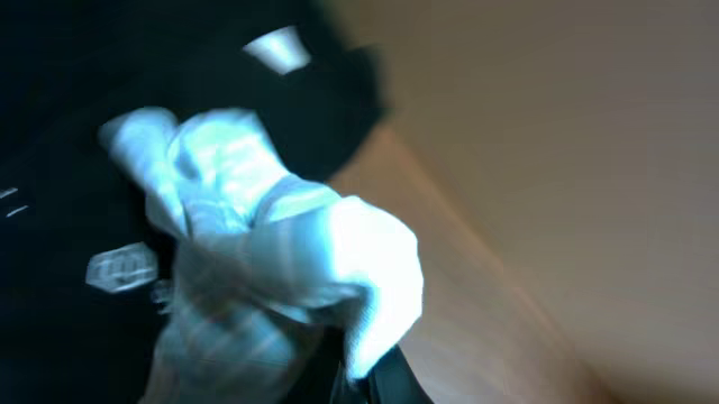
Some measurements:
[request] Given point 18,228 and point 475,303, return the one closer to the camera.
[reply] point 18,228
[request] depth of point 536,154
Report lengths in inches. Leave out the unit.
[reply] 14.9
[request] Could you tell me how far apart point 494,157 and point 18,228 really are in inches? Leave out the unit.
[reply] 15.3
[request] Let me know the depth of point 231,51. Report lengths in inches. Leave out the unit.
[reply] 8.8
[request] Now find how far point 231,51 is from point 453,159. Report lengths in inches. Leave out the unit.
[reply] 11.0
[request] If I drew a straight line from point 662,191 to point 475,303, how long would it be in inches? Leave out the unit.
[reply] 10.0
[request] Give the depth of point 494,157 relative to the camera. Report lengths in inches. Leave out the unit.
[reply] 15.8
